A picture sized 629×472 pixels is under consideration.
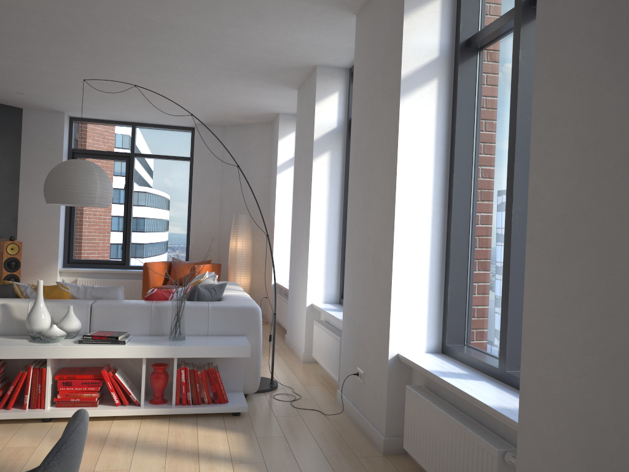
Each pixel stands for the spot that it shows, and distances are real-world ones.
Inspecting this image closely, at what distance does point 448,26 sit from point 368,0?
852 mm

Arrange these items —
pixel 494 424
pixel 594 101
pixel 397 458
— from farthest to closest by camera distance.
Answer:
pixel 397 458, pixel 494 424, pixel 594 101

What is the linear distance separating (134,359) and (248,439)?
1.12 metres

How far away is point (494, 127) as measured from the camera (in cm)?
309

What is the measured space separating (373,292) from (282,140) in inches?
181

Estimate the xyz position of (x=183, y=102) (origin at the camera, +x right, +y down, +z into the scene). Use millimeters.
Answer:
(-1767, -1800, 7374)

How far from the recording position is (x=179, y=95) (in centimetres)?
698

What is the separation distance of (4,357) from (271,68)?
12.1ft

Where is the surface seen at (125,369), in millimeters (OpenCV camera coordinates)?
(-1364, 962, 3922)

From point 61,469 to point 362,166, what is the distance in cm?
318

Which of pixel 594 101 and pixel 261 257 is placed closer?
pixel 594 101

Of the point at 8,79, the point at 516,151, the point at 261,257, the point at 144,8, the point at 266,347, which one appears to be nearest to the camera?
the point at 516,151

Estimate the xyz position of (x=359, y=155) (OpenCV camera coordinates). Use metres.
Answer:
(0.33, -0.59, 3.97)

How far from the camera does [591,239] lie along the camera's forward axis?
5.44ft

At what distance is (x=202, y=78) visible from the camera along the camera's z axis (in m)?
6.17

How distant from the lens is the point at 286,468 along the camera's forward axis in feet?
9.81

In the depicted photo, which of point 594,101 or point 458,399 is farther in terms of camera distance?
point 458,399

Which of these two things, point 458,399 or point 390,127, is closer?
point 458,399

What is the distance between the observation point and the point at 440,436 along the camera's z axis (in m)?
2.65

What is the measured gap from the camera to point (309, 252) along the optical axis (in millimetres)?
5485

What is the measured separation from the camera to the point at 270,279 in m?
7.86

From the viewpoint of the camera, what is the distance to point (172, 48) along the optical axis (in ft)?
17.0

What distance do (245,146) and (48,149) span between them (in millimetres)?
2967
